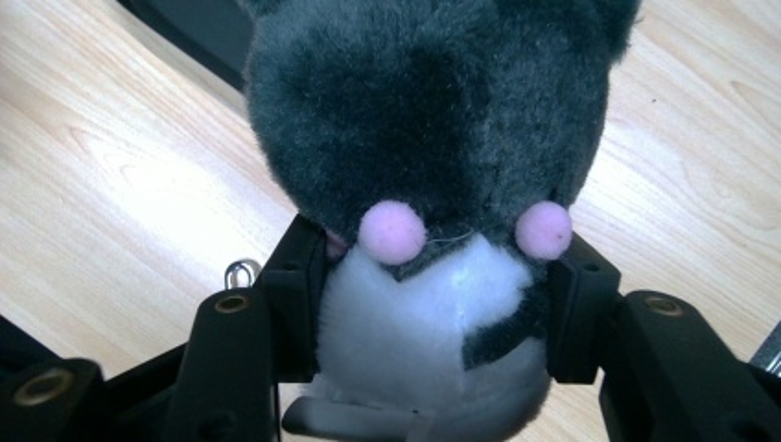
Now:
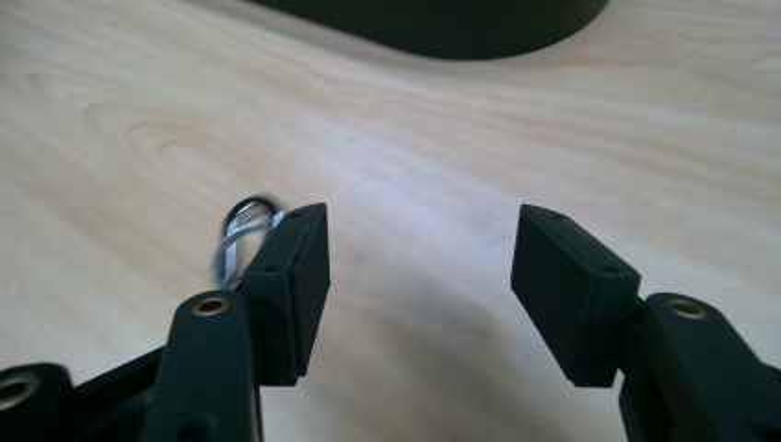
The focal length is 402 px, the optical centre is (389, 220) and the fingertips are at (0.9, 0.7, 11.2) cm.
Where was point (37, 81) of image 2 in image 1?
[76, 135]
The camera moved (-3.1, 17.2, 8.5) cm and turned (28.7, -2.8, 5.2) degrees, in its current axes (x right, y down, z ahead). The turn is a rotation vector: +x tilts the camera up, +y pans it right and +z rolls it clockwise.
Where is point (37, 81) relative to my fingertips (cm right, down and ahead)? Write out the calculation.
In image 1: (76, 135)
Lens distortion: small
Corrected for the turn = (76, 135) rotated by (-28.7, 2.8, -5.2) degrees = (98, 369)
Disparity in y = 369 − 81 = 288 px
Pixels from centre = 369 − 220 = 149 px
Depth = (focal length × move down − pixels from centre × move ahead) ÷ disparity = (402 × 17.2 − 149 × 8.5) ÷ 288 = (6914.4 − 1266.5) ÷ 288 = 5647.9 ÷ 288 = 19.6 cm
Right of the camera = (x − centre x) × depth ÷ focal length = (37 − 389) × 19.6 ÷ 402 = -17.2 cm
Down from the camera = (y − centre y) × depth ÷ focal length = (81 − 220) × 19.6 ÷ 402 = -6.8 cm
From the fingertips = (right, down, depth) − fingertips = (-17.2, -6.8, 19.6) − (0.9, 0.7, 11.2) = (-18.1, -7.5, 8.4) cm
Is that point where the fingertips would close? no
